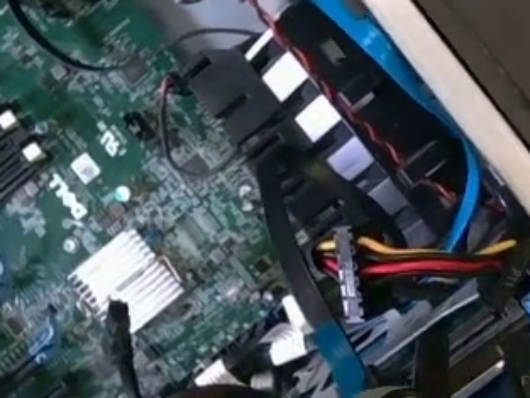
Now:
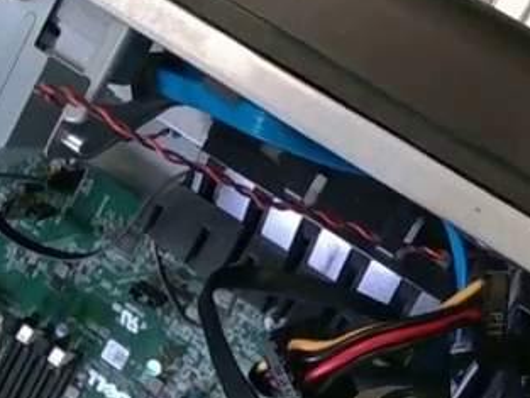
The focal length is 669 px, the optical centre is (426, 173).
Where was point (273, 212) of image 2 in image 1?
[314, 105]
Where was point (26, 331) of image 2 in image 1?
[8, 117]
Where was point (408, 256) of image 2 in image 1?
[420, 186]
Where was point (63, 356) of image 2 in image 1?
[38, 153]
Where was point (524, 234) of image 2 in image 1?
out of view
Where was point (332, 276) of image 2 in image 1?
[347, 178]
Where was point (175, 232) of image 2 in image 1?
[214, 88]
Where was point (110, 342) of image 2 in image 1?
[84, 156]
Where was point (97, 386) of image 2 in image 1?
[57, 191]
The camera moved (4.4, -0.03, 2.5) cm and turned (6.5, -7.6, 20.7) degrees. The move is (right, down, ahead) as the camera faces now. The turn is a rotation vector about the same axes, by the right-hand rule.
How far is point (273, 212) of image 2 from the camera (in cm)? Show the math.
In image 1: (314, 105)
Lens distortion: small
Corrected for the turn = (314, 105) rotated by (-6.5, 7.6, -20.7) degrees = (399, 208)
Shift in x = 399 − 273 = 126 px
Pixels from centre = 399 − 426 = -27 px
Depth = (focal length × move right − pixels from centre × move ahead) / shift = (669 × 4.4 − (-27) × 2.5) / 126 = (2943.6 − (-67.5)) / 126 = 3011.1 / 126 = 23.9 cm
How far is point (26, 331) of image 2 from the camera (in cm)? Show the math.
In image 1: (8, 117)
Lens distortion: too large to triangulate
Depth ≈ 32.6 cm
